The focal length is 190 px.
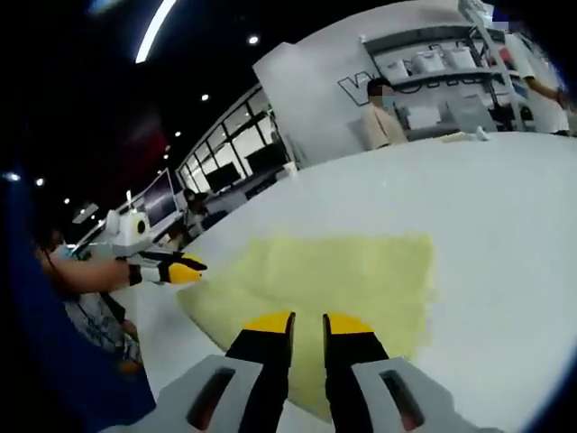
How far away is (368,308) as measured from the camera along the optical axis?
0.161 metres

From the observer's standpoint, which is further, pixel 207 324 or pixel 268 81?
pixel 268 81

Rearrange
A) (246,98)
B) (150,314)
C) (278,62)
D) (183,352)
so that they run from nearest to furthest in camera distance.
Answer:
(183,352) → (150,314) → (278,62) → (246,98)

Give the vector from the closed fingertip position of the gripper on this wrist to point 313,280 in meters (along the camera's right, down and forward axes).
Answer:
(0.005, 0.014, 0.109)

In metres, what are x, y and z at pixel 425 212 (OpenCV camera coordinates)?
(0.201, -0.022, 0.261)

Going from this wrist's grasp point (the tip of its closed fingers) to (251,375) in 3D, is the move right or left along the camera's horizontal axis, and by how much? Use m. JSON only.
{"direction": "left", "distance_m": 0.027}

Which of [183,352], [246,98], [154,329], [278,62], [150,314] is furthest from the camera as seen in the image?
[246,98]

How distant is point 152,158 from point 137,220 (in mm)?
648

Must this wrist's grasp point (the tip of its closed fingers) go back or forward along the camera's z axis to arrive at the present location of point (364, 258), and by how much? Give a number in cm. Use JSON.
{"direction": "forward", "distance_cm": 10.2}

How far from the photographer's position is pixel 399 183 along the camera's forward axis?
1.315ft

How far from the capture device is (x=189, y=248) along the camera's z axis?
0.680 metres

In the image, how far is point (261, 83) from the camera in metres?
2.406

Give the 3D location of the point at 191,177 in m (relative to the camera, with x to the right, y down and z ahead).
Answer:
(-3.845, -1.721, 5.833)

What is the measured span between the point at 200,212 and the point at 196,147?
11.065 feet

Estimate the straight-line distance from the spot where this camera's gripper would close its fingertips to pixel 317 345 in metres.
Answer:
0.056

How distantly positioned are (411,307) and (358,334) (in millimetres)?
96

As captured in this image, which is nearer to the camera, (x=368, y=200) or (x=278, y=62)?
(x=368, y=200)

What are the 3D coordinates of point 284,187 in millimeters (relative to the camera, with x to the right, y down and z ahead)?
(-78, -192, 936)

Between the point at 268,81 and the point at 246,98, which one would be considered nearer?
the point at 268,81

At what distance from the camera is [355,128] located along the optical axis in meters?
1.346

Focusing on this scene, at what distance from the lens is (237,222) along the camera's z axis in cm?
69.5

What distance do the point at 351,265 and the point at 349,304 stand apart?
0.206ft

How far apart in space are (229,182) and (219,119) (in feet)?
7.963

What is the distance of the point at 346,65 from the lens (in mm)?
1872

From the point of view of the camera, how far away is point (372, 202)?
374mm

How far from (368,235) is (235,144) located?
482.4 centimetres

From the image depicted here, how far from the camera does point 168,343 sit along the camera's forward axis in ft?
0.689
